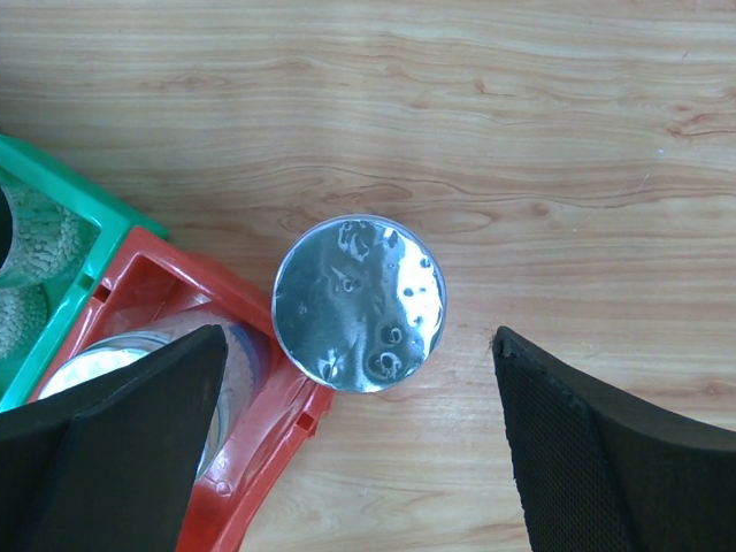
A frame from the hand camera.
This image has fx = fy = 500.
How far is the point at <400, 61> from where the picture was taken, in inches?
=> 11.7 in
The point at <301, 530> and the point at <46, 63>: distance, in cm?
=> 33.1 cm
